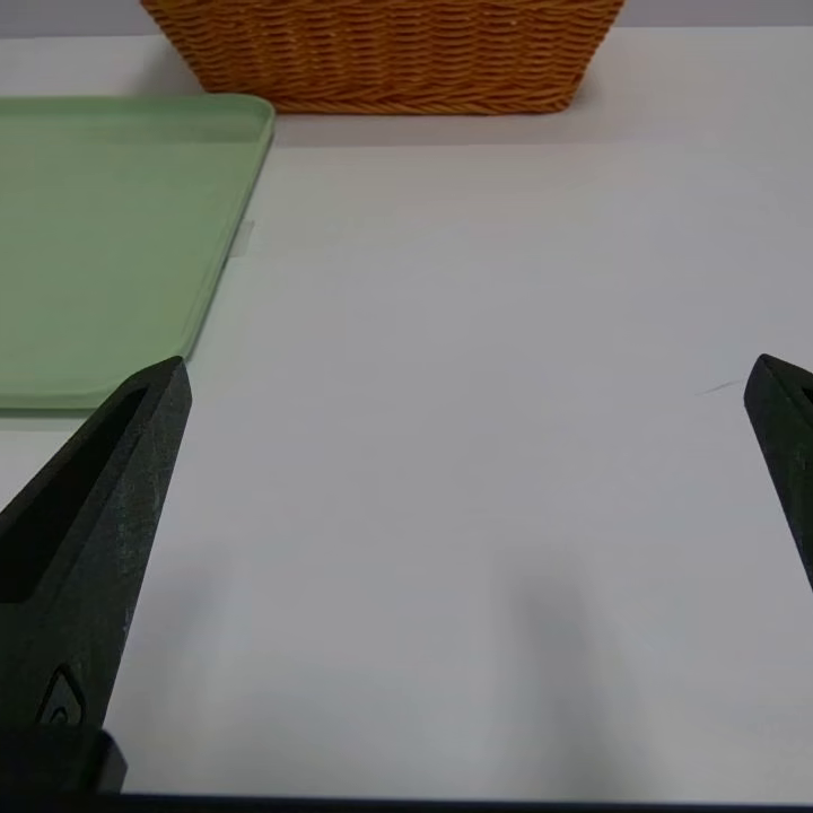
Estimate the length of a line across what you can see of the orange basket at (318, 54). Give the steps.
Physical span ≈ 23.2 cm
Edges: (183, 57), (591, 57)
Span in the image = 591 − 183 = 408 px
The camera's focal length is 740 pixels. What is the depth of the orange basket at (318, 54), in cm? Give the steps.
Depth = focal length × physical span / span in the image = 740 × 23.2 / 408 = 42.1 cm
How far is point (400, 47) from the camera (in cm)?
40.5
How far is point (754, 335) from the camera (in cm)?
28.8
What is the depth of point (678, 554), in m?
0.217
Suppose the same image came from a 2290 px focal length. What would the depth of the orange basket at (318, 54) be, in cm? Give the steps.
Depth = focal length × physical span / span in the image = 2290 × 23.2 / 408 = 130.2 cm
